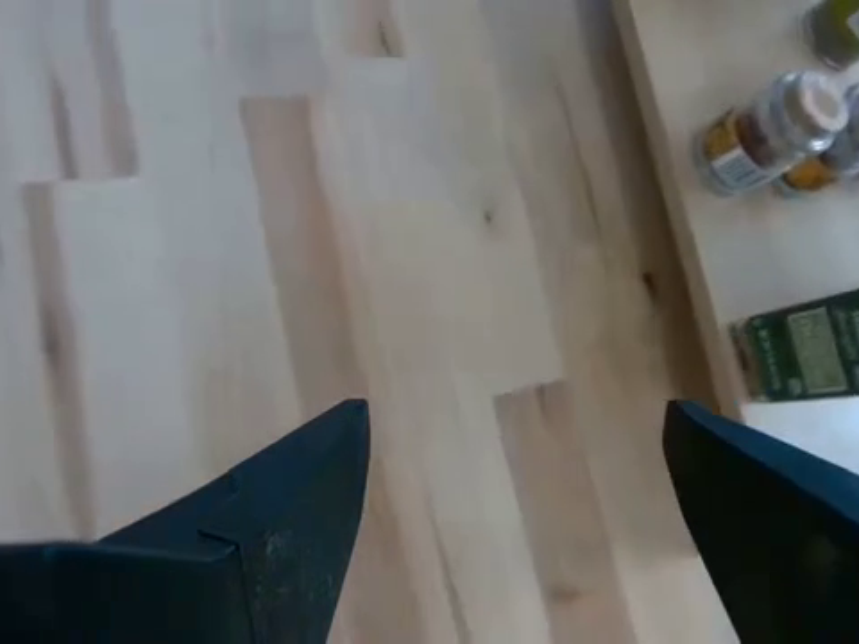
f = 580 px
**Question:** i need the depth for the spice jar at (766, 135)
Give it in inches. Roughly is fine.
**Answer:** About 10 inches from the camera.

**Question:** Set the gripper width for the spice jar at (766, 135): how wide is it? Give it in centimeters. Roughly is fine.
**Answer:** Somewhere near 4 centimeters.

